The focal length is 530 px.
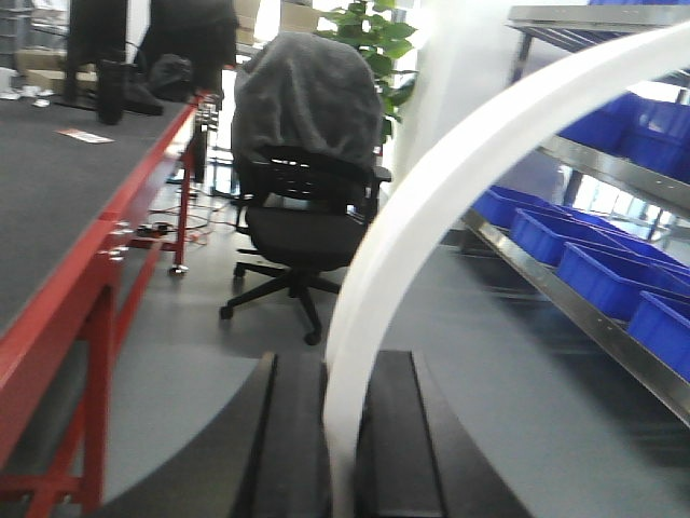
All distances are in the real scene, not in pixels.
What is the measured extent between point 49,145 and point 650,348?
1854mm

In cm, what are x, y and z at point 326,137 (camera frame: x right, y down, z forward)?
(-2.5, -42.7, 231.2)

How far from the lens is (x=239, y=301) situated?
7.143ft

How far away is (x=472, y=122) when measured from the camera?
0.300 feet

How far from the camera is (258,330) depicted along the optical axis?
2.145 metres

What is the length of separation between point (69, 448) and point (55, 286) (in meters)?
0.764

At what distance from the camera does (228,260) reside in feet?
8.809

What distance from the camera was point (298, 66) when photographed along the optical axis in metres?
2.212

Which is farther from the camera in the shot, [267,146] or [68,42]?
[267,146]

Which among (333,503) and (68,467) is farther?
(68,467)

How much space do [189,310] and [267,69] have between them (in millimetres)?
1031

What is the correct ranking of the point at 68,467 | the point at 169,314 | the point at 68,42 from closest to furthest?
the point at 68,467
the point at 68,42
the point at 169,314

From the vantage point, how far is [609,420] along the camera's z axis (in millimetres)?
2030

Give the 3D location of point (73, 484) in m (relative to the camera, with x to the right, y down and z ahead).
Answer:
(-0.572, 0.550, 1.197)

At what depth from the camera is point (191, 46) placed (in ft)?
7.908

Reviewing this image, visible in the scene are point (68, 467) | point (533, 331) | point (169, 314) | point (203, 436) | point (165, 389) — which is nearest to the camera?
point (203, 436)

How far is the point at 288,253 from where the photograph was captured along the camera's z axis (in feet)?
6.364

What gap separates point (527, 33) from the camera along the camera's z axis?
9.314 feet

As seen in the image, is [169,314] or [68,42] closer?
[68,42]

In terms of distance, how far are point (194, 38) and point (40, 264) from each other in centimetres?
187.4

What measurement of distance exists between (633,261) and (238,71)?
1.787 m

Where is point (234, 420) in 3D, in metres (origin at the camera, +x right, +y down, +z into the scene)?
(-0.015, 0.028, 0.083)

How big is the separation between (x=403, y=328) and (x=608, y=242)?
105.2cm
